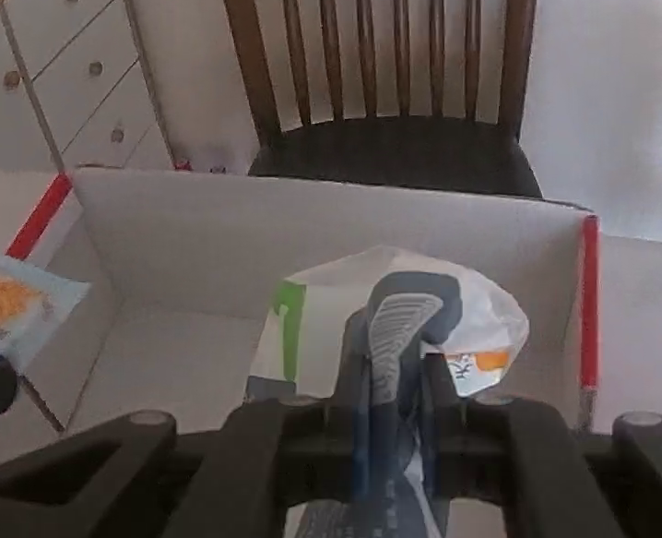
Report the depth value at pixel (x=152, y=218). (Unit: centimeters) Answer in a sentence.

It's about 36 cm away.

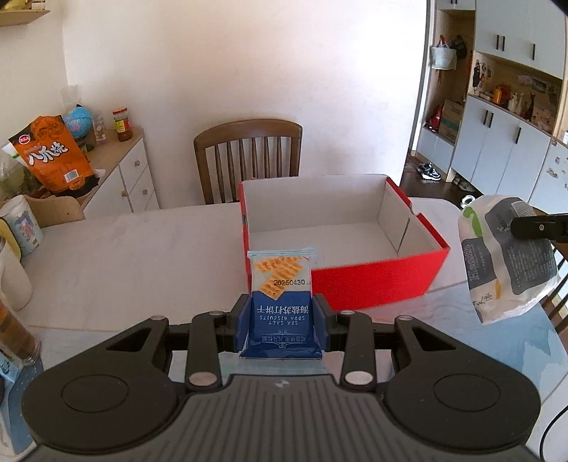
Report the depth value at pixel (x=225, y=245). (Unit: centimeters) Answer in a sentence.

It's about 47 cm away.

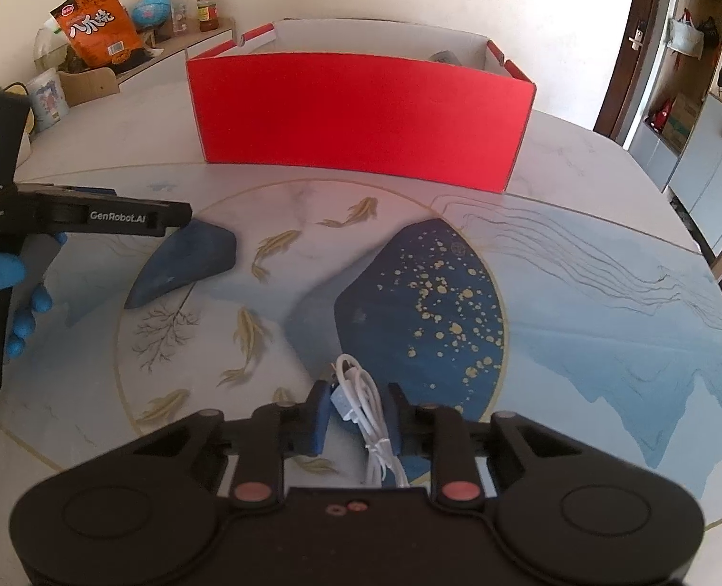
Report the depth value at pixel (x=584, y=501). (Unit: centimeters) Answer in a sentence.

It's about 5 cm away.

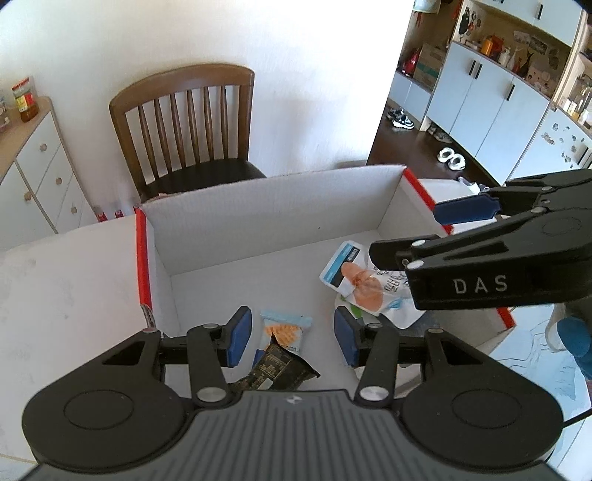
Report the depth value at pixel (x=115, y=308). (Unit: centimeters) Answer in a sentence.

It's about 25 cm away.

